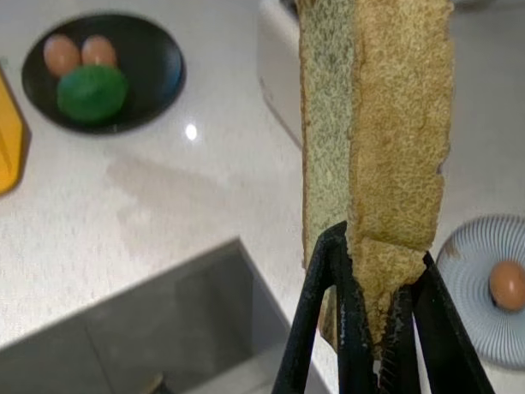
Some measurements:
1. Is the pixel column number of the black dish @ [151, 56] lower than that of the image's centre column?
yes
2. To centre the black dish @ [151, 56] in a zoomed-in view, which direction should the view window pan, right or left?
left
